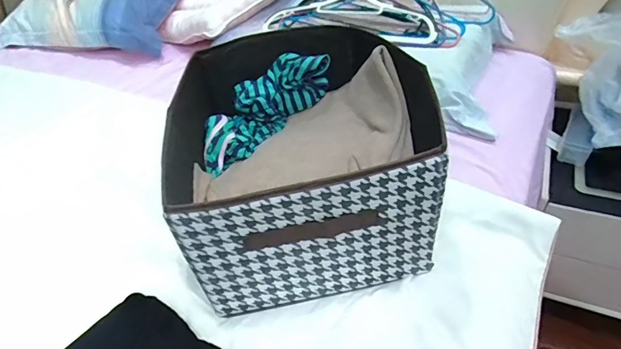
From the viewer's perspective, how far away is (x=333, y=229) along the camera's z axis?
433mm

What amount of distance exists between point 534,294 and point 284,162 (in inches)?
14.96

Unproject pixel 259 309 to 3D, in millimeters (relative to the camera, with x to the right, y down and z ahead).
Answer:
(-63, 167, 495)

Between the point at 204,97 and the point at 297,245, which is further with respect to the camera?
the point at 204,97

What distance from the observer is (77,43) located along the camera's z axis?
3.594 ft

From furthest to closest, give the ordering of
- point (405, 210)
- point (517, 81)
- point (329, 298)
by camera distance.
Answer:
1. point (517, 81)
2. point (329, 298)
3. point (405, 210)

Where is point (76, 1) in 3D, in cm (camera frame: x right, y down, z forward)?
(-62.7, -46.5, 107.2)

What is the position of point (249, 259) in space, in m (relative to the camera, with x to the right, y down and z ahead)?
(-0.068, 0.094, 0.443)

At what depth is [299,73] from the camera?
69.4cm

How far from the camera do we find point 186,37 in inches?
40.15

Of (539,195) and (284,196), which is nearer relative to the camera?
(284,196)

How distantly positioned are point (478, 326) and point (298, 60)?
487 millimetres

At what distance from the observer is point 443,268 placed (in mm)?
513

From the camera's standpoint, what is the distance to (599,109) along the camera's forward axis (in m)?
0.780

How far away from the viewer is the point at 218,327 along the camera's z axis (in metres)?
0.481

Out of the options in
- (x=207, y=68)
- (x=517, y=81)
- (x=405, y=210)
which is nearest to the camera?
(x=405, y=210)

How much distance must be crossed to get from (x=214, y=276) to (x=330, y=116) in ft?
1.183

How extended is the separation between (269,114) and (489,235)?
1.327 ft

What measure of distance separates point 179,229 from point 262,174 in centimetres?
22.7

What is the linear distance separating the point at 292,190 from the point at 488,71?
586 millimetres

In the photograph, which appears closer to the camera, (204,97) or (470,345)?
(470,345)

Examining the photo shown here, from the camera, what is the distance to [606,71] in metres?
0.730

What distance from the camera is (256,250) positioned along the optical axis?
43.6 cm
